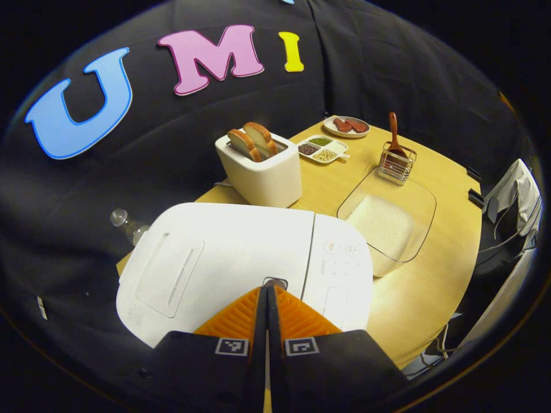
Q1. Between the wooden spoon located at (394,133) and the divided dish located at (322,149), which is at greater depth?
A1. divided dish

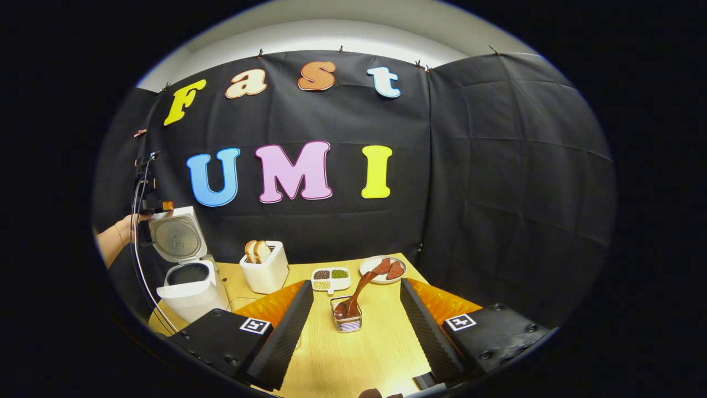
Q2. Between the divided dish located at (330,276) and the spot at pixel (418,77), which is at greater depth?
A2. spot at pixel (418,77)

